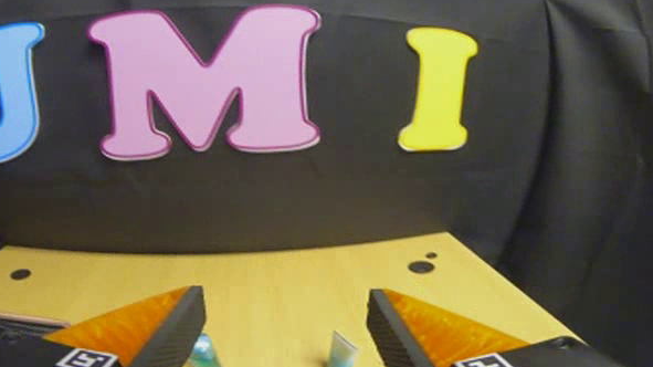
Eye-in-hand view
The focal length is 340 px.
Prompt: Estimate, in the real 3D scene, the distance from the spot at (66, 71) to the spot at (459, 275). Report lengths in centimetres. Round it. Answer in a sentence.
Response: Going straight from the spot at (66, 71) to the spot at (459, 275) covers 90 centimetres.

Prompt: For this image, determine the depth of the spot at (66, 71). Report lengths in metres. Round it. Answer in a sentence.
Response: The spot at (66, 71) has a depth from the camera of 0.41 metres.

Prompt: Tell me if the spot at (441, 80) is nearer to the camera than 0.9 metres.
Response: Yes

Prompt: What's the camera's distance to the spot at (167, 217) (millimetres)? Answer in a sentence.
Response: Measured from the camera, the spot at (167, 217) is 598 millimetres away.

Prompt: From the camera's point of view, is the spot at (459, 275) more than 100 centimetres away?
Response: No

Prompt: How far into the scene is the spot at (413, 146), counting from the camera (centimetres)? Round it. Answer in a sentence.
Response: From the viewpoint of this photo, the spot at (413, 146) is 66 centimetres away.

